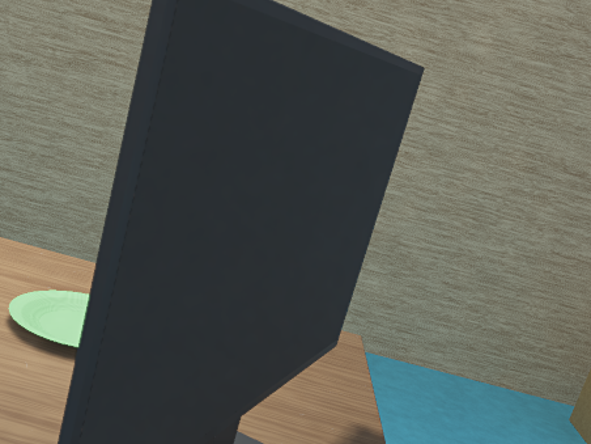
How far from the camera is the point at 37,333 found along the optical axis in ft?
2.877

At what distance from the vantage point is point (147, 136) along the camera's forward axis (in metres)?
0.381

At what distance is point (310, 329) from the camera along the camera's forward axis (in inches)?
31.11

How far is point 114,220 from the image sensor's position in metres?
0.382

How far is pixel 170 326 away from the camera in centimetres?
47.6
